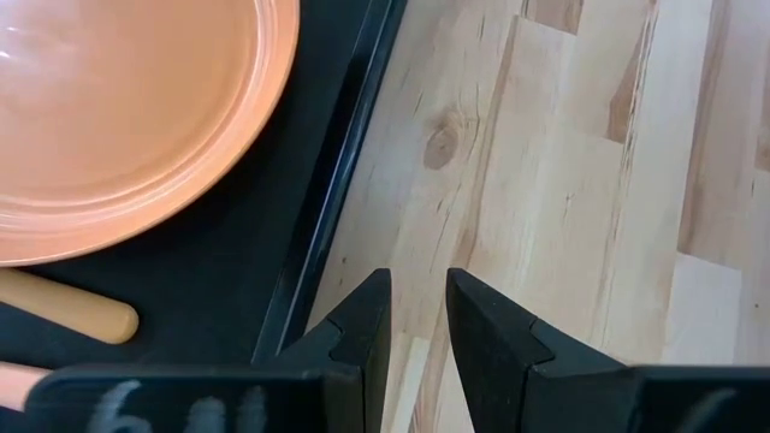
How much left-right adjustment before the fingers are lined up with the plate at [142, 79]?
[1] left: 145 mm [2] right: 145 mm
1
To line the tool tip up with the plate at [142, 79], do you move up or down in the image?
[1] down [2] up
2
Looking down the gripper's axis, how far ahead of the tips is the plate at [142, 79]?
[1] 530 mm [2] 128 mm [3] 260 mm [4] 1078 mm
2
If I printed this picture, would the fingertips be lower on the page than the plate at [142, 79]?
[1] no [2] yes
2
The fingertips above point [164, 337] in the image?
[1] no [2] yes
2
